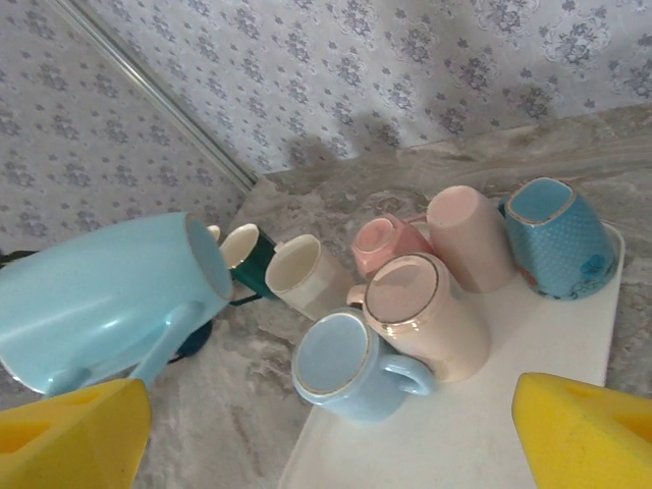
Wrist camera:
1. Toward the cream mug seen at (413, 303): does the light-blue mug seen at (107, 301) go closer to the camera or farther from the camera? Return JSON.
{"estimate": "farther"}
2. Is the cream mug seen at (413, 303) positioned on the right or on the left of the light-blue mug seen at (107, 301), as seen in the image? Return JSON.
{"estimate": "right"}
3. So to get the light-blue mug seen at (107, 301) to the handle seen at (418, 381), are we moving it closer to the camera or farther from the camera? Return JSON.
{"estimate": "farther"}
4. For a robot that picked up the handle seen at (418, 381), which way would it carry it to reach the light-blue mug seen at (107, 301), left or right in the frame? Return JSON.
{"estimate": "left"}
